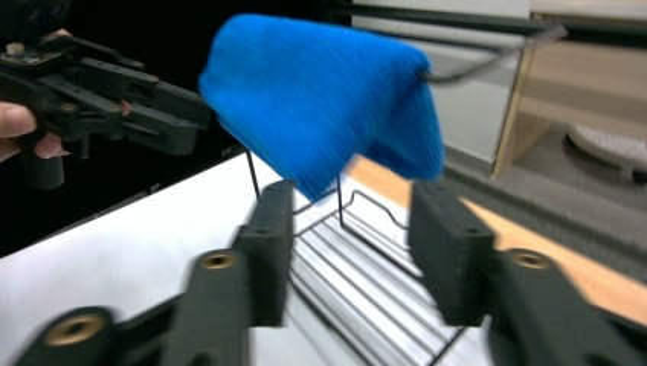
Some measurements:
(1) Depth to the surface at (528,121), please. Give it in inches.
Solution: Close to 56.9 inches.
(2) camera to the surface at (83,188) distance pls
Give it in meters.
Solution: It's about 1.324 meters away.
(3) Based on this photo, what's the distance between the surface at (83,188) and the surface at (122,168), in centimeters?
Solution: Best guess: 16.1 centimeters.
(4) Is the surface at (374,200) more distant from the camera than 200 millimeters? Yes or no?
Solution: yes
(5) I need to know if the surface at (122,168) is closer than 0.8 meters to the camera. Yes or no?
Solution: no
